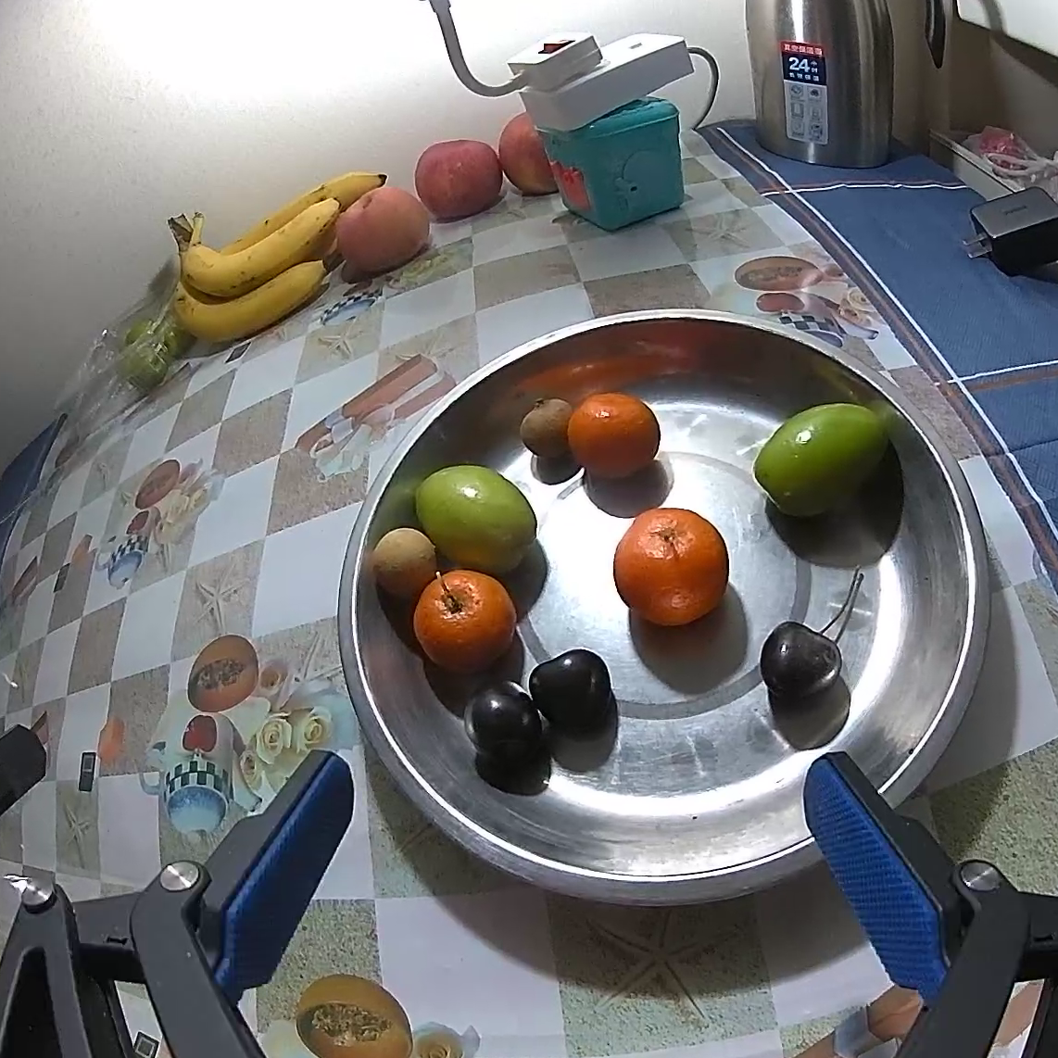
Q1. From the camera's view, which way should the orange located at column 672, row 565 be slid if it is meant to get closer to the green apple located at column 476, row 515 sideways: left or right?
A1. Left.

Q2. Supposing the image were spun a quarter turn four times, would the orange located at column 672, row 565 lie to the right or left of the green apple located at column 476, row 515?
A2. Right.

